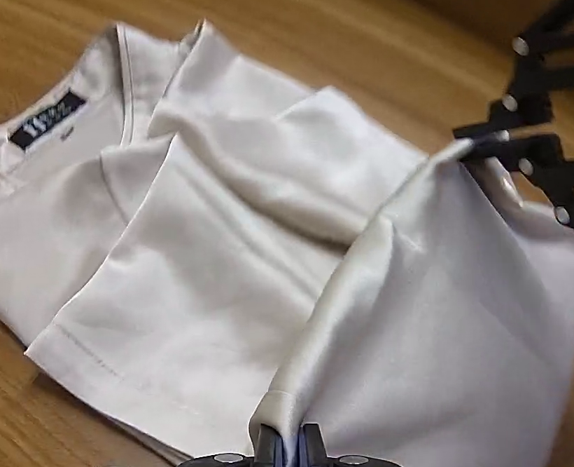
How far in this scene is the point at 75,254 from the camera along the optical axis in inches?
8.84

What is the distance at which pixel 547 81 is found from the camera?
186 millimetres

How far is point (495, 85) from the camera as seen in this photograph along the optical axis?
42.1cm

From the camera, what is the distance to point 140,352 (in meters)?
0.204

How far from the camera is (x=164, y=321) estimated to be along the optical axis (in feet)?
0.713

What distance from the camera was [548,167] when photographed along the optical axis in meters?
0.195

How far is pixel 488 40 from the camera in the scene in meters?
0.463

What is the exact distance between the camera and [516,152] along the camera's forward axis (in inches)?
8.29

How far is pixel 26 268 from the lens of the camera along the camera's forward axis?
0.717 feet
